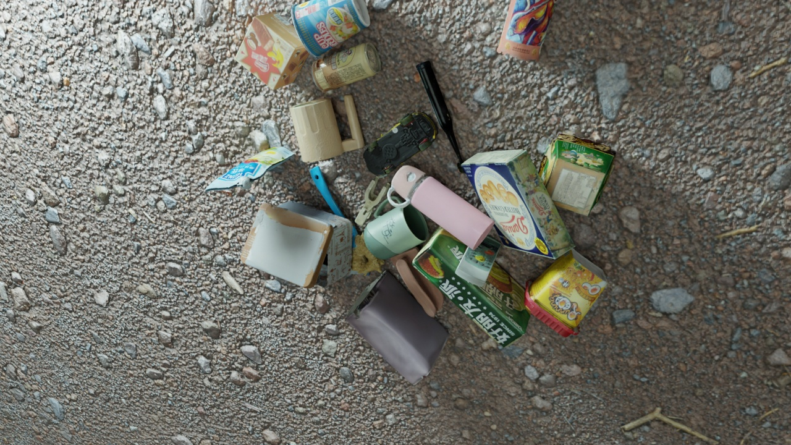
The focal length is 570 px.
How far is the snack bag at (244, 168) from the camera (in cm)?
109.5
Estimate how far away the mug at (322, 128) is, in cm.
107.3
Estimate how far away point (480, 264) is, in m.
1.030
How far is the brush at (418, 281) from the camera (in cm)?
114.2
